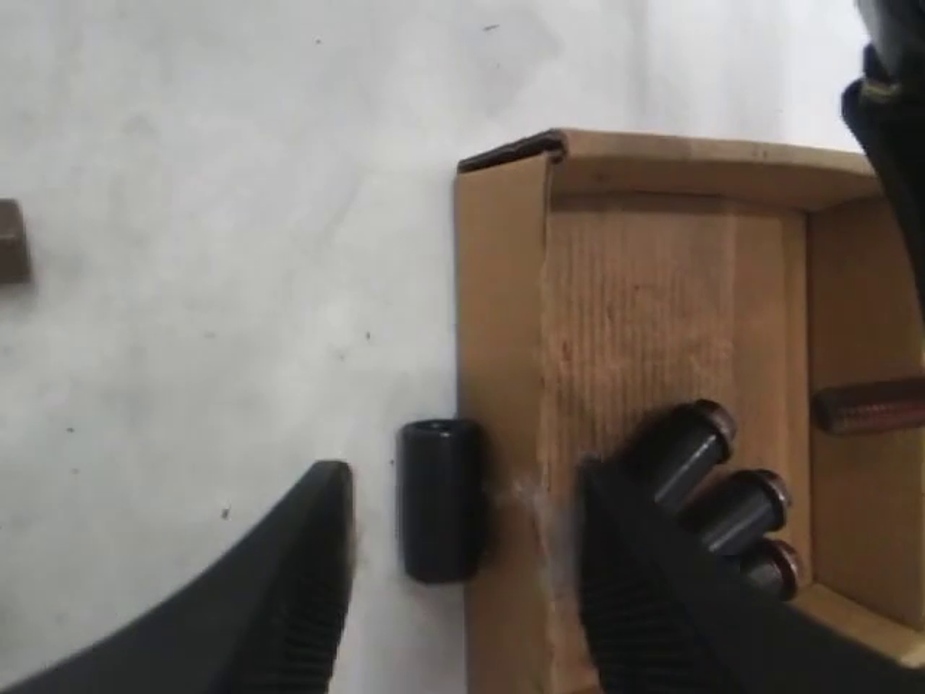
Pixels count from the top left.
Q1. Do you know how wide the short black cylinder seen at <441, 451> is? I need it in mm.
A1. 20 mm

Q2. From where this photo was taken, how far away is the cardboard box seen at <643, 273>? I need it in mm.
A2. 210 mm

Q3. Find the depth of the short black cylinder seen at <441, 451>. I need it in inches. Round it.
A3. 6 in

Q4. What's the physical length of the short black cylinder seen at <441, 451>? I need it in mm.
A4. 36 mm

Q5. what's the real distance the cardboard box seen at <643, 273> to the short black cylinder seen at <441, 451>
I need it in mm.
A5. 89 mm

